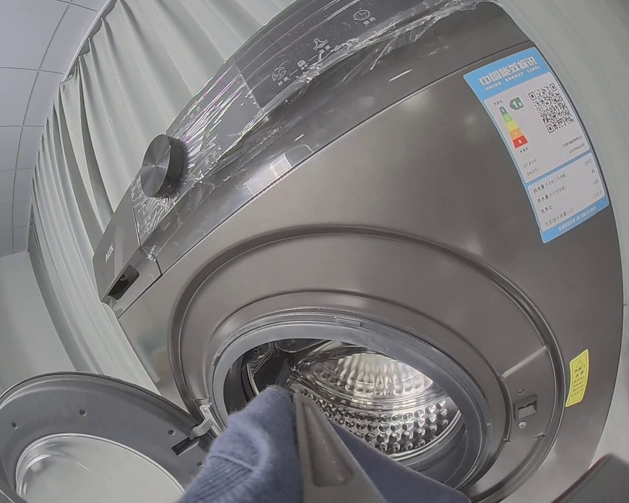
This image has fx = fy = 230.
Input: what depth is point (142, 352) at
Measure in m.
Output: 0.301m
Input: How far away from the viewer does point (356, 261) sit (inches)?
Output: 6.6in
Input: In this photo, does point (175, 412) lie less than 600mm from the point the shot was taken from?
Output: Yes
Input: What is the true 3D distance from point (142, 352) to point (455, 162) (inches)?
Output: 18.2in
